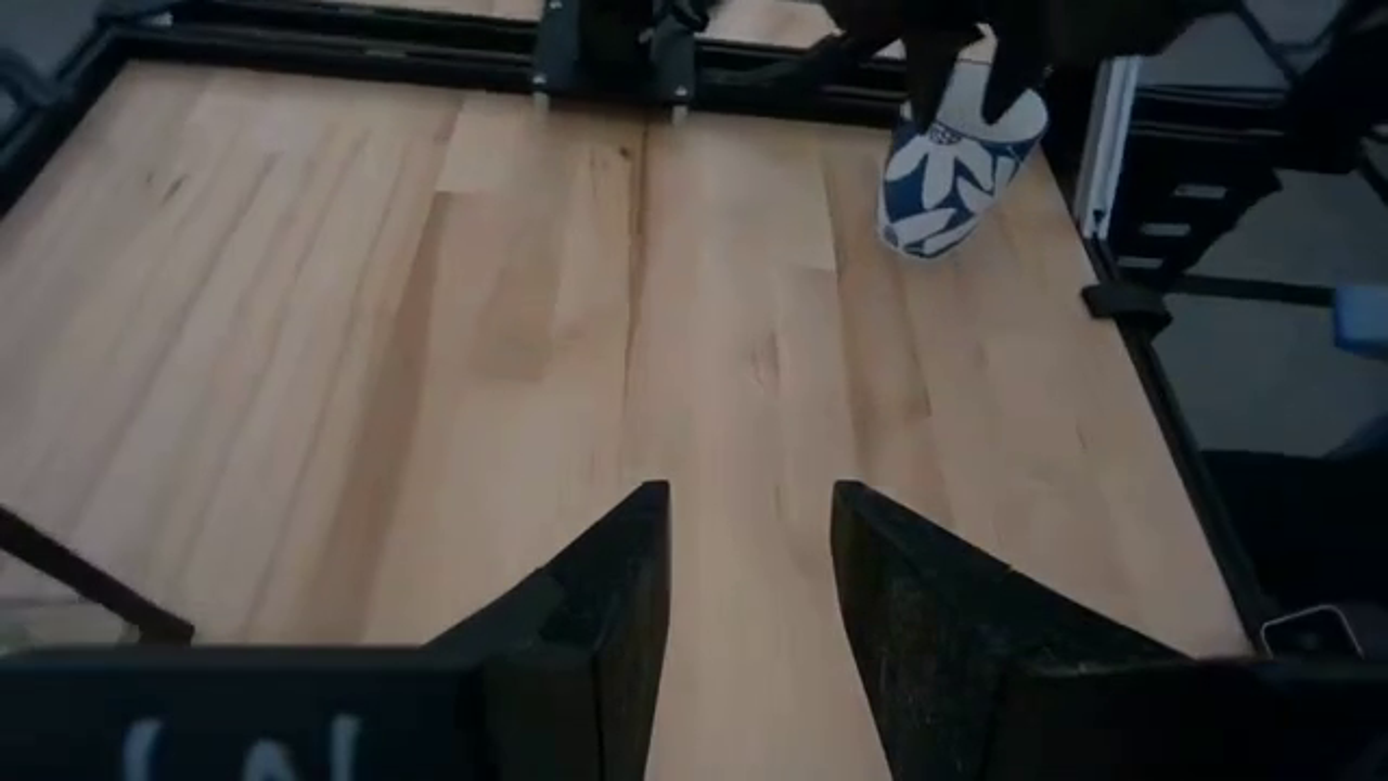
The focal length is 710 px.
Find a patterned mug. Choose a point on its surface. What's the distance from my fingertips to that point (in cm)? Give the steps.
Where the fingertips would meet: at (763, 521), depth ≈ 11.0 cm
Patterned mug: at (957, 161), depth ≈ 42.1 cm
Forward = object depth − fingertip depth = 42.1 − 11.0 = 31.1 cm
Right of the fingertips ≈ 14.6 cm
Down from the fingertips ≈ -16.2 cm
Straight-line distance = √(forward² + right² + down²) = √(31.1² + 14.6² + (-16.2)²) = 38.0 cm
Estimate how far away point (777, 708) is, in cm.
32.4
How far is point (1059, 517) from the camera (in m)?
0.398
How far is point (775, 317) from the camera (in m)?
0.455
